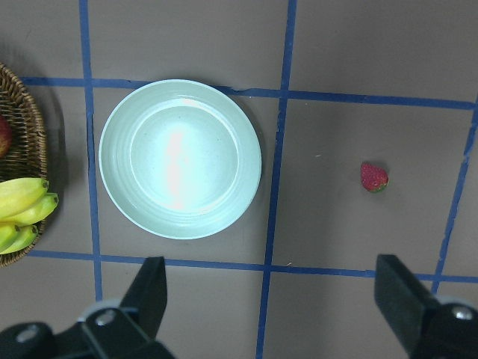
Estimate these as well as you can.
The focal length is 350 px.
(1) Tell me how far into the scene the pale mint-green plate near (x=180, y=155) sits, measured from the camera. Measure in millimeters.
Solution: The depth is 435 millimeters.
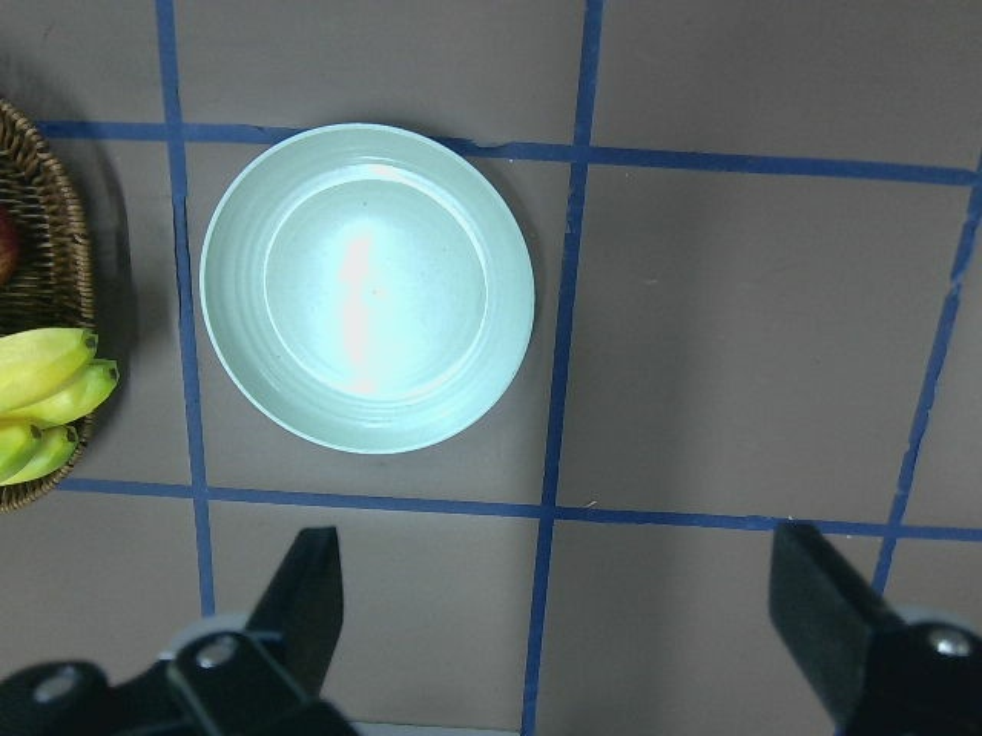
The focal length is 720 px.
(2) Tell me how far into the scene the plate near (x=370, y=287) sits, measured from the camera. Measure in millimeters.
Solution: The depth is 435 millimeters.
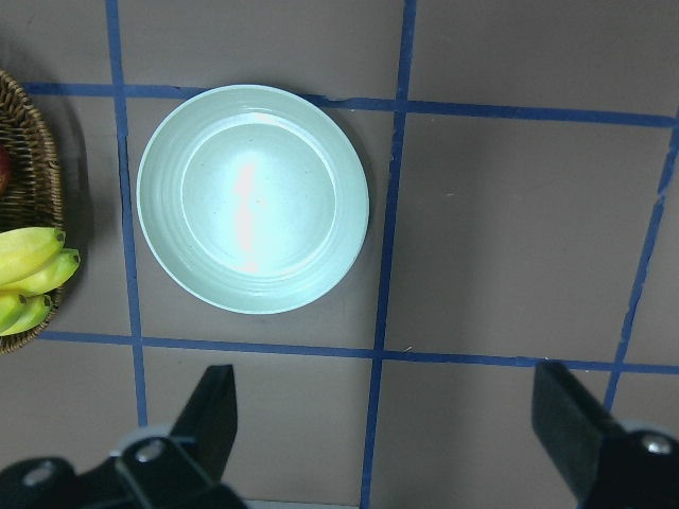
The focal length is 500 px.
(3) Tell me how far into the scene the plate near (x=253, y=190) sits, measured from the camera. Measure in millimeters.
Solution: The depth is 431 millimeters.
